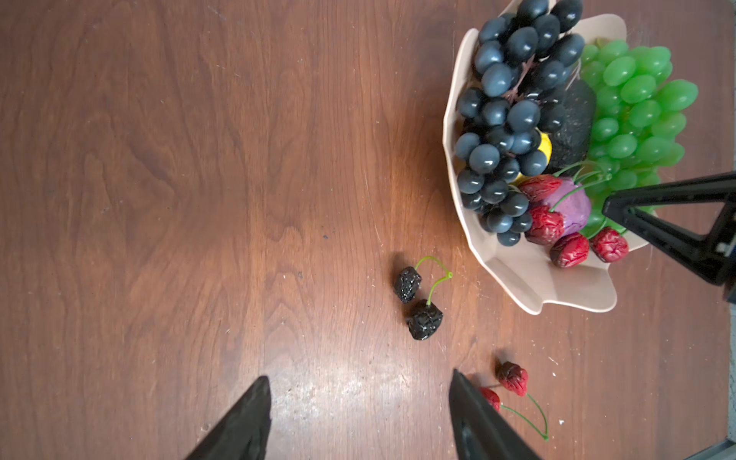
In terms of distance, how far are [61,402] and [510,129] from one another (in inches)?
12.86

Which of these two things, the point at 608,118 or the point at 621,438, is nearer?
the point at 608,118

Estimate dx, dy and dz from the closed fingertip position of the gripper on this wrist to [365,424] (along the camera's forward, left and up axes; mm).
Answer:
(126, -4, -98)

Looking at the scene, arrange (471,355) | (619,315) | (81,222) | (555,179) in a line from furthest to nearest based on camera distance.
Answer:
(619,315) > (471,355) > (555,179) > (81,222)

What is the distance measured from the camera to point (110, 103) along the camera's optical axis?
16.4cm

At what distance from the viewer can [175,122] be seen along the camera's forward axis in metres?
0.18

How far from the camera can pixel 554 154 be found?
0.23m

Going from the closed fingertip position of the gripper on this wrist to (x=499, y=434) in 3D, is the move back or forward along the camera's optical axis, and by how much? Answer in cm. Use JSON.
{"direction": "back", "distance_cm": 2.9}

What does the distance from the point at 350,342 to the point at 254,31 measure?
23.8 centimetres

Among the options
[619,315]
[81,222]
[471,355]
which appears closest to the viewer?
[81,222]

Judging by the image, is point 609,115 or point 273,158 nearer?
point 273,158

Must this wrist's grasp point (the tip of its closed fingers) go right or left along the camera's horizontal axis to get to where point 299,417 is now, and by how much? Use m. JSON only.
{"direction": "left", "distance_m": 0.048}

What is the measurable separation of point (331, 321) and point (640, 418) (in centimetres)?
46.5

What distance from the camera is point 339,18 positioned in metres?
0.21

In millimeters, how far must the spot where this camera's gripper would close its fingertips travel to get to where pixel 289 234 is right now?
131

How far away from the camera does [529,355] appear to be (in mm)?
284

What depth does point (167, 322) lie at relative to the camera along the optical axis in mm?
174

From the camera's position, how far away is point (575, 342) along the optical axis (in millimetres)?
309

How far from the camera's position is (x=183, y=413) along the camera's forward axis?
0.18 meters

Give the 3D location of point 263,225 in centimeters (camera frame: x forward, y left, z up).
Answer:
(19.4, 7.4, 0.9)

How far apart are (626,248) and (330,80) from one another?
0.29 meters

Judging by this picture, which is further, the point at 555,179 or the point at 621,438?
the point at 621,438

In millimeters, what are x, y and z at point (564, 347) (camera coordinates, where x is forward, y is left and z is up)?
(303, -239, -120)

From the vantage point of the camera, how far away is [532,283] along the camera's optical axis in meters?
0.22

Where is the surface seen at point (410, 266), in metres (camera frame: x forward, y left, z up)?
(0.215, -0.040, -0.023)

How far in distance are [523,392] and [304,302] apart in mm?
228

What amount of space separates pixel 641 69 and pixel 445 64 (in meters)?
0.15
